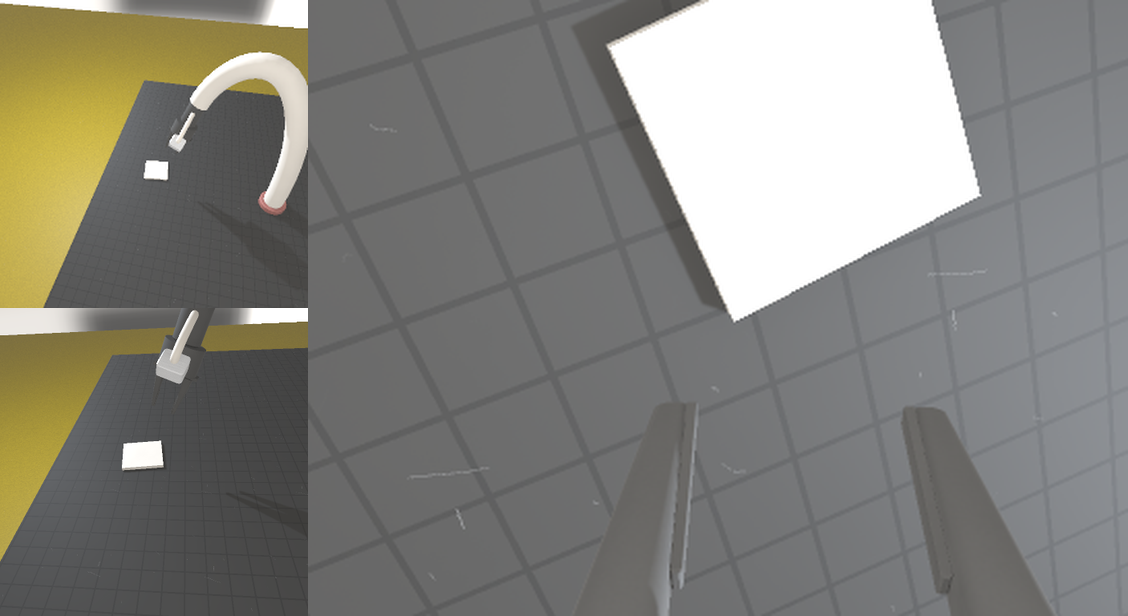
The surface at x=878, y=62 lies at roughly 0.23 m from the camera.
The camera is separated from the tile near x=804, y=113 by 0.23 m.
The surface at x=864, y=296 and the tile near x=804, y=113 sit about 0.07 m from each other.
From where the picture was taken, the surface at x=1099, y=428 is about 0.33 m away.
